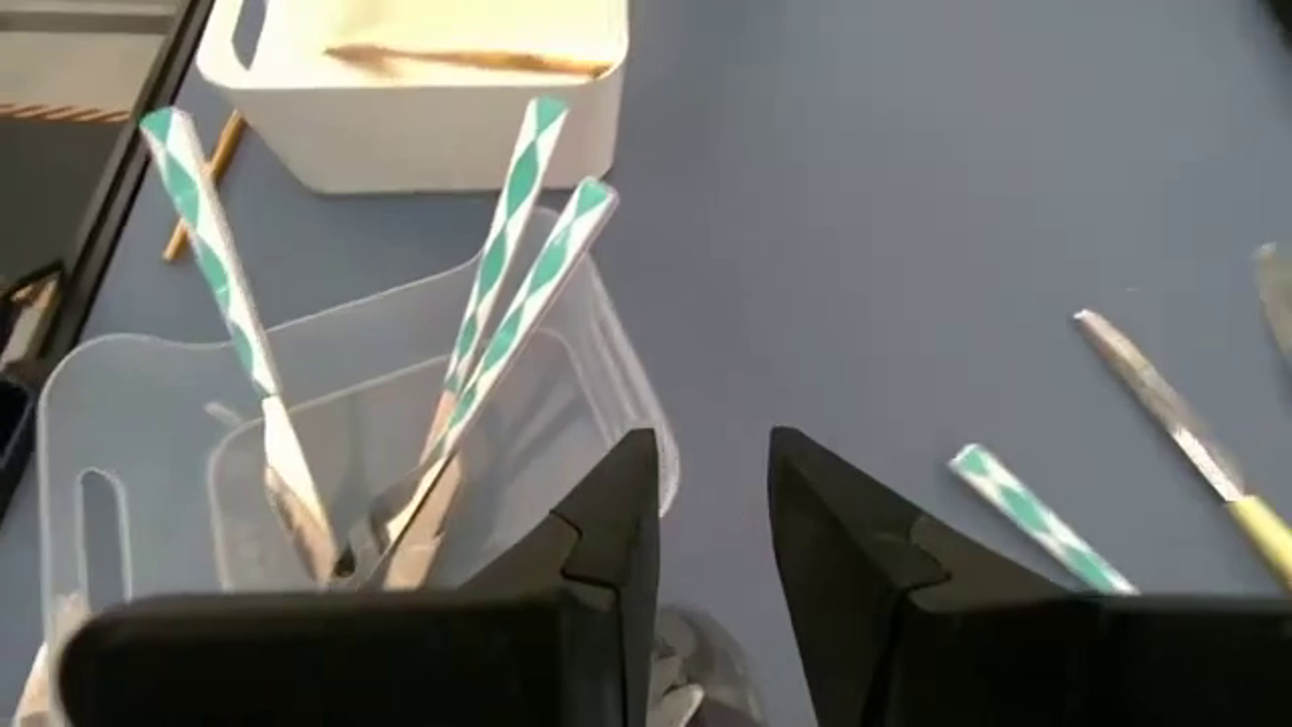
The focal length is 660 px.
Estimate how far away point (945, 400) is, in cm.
32.4
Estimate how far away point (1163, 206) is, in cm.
38.3
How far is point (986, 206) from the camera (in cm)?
37.7
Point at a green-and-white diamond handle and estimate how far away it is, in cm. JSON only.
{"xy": [168, 130], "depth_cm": 25.0}
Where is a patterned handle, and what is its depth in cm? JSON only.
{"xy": [594, 200], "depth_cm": 24.0}
